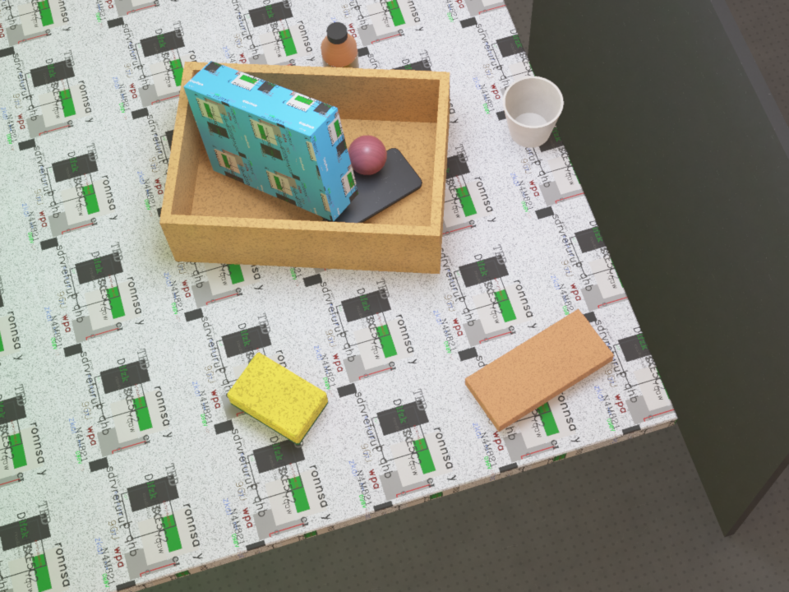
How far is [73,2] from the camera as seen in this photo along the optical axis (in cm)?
213.8

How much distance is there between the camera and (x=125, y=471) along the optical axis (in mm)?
1820

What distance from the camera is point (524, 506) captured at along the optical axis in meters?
2.71

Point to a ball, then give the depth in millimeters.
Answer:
[367, 154], 1914 millimeters

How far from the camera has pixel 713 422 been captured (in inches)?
99.20

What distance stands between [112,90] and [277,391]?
1.890 ft

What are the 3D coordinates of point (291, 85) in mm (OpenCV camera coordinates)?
(-149, -303, 1957)

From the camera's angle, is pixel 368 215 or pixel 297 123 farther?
pixel 368 215

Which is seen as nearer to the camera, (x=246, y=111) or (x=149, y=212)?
(x=246, y=111)

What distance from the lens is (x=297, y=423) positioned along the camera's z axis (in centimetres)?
180.3

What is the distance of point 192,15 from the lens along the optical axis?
2121 millimetres

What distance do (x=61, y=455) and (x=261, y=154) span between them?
492 millimetres

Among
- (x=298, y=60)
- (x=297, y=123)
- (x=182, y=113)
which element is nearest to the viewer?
(x=297, y=123)

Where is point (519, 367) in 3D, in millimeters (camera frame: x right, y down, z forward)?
(169, 97, 1837)

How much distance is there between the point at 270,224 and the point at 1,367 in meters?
0.43

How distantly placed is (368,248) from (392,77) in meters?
0.25

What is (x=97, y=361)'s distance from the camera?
188.7 cm

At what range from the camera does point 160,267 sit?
194.3cm

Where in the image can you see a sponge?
(278,398)
